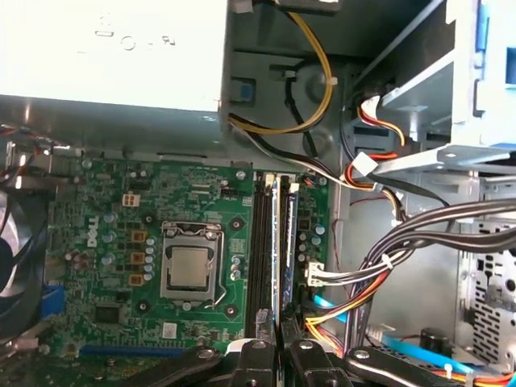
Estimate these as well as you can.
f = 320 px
| width of the square metal processor at column 189, row 262 in scene (centimetres) | 3.1 |
| distance camera to the square metal processor at column 189, row 262 (centimetres) | 27.0 |
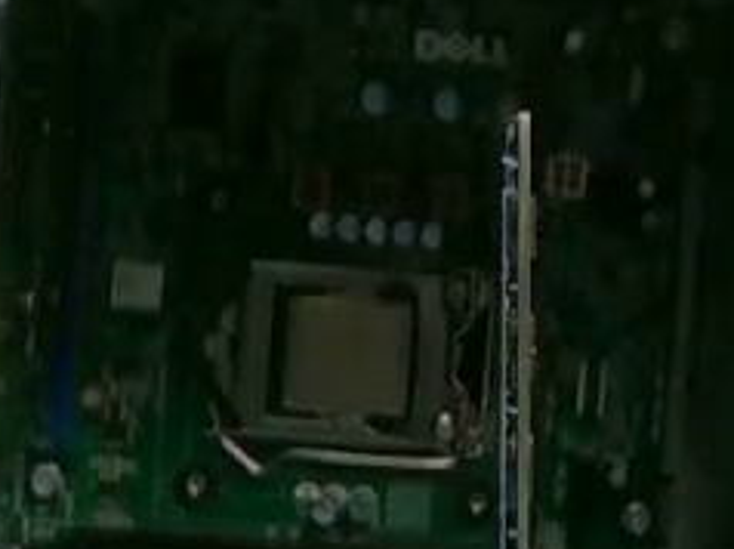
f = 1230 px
| width of the CPU socket in scene (centimetres) | 5.5 |
| distance camera to the CPU socket (centimetres) | 32.3 |
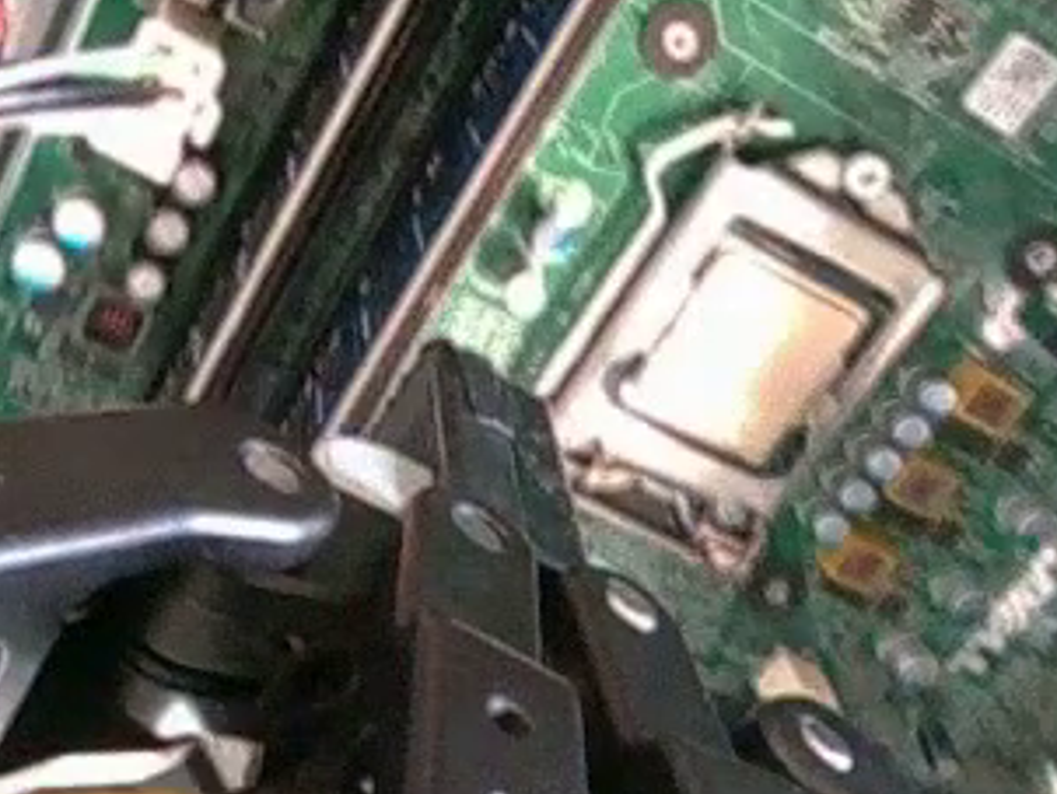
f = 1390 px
| distance camera to the processor socket at column 754, row 316 (centimetres) | 22.8 |
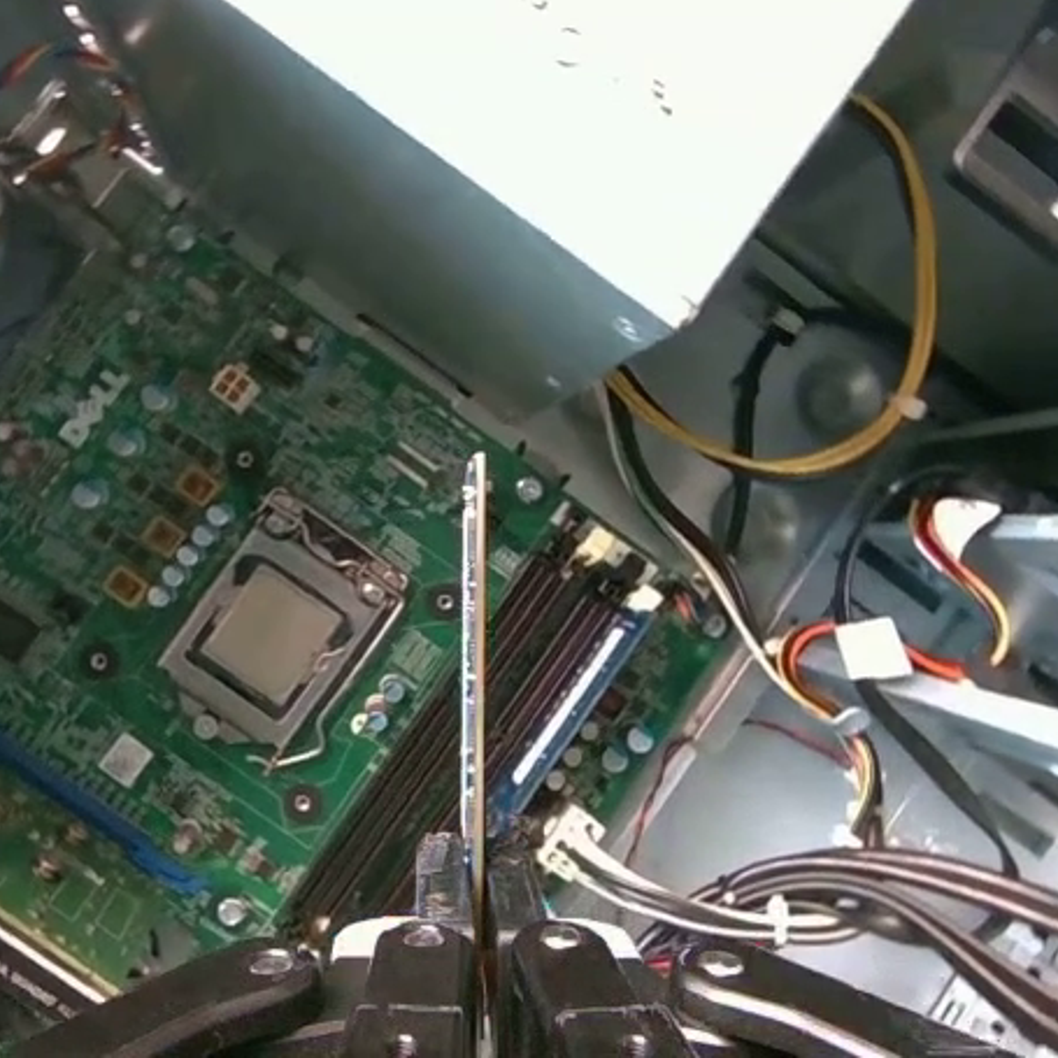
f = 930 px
| distance camera to the motherboard at column 124, row 680 (centimetres) | 27.8 |
